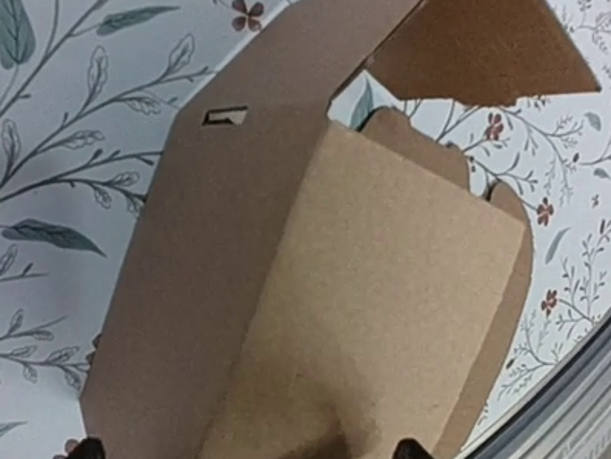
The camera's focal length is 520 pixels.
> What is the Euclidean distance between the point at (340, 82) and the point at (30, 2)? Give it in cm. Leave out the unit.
11.6
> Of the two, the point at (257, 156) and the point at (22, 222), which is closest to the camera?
point at (257, 156)
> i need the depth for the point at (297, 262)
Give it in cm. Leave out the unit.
8.8
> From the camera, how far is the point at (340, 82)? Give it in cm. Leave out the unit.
9.1
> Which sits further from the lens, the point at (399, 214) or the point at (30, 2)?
point at (30, 2)
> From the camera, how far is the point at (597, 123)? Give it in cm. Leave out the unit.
32.2
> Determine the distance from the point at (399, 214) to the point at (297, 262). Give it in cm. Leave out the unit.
2.2
